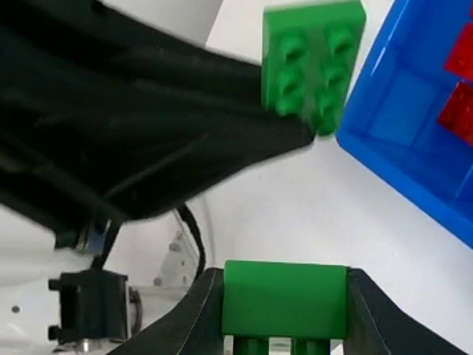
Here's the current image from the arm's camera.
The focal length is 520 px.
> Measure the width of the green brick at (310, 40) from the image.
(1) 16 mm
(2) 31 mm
(2) 31 mm
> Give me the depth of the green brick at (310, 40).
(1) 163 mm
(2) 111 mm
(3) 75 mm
(1) 163 mm
